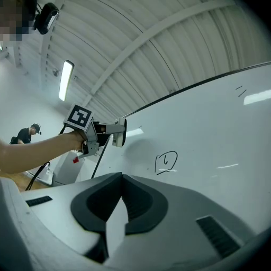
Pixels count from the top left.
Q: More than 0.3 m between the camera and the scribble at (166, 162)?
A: No
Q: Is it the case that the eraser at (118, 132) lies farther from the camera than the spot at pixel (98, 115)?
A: No
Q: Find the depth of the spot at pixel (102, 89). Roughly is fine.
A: 1.57 m
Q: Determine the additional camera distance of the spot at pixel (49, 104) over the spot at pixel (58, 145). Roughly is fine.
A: 1.50 m
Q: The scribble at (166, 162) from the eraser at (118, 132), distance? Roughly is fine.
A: 0.17 m
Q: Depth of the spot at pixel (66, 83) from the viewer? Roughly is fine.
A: 1.08 m
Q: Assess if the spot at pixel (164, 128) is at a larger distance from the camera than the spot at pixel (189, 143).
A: Yes
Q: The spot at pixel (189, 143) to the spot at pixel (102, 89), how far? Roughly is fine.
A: 1.95 m
